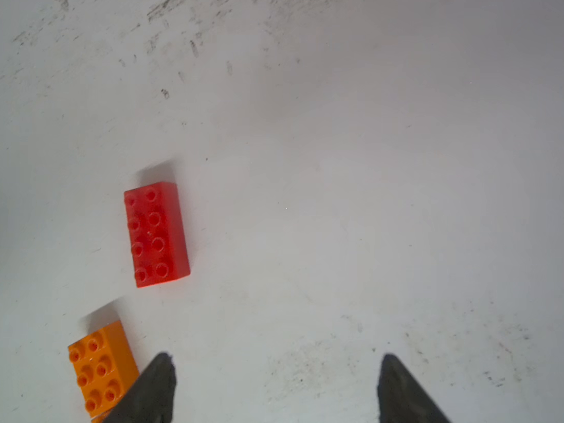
**Tell me the distance from the viewpoint to the point at column 44, row 286. I need it in inches. Leave out the unit.**
10.9

**How far does the camera sit from the point at column 38, row 15, in inches? Leave out the unit.**
11.2

**Quick one: depth of the point at column 295, row 387, in inches? Leave out the unit.**
9.4

**Camera distance of the point at column 343, row 228, in inches? Leave out the unit.**
9.2

